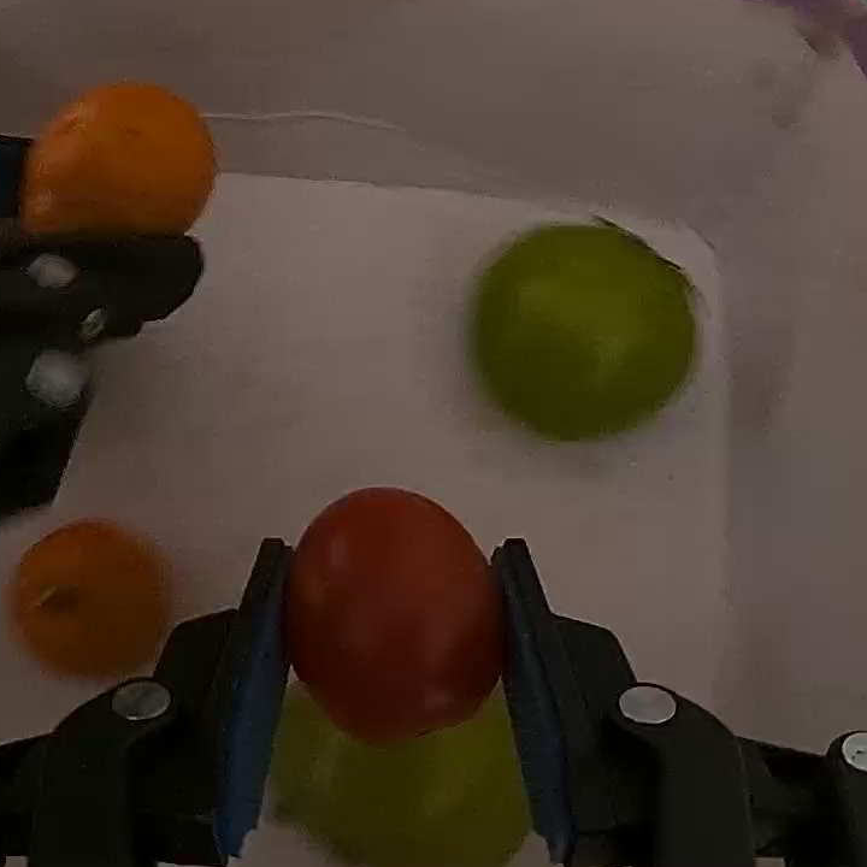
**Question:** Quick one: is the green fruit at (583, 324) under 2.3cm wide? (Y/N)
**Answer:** N

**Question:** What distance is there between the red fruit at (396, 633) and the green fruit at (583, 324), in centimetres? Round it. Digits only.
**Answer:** 9

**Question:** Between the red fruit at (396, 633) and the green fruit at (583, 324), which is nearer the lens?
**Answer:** red fruit

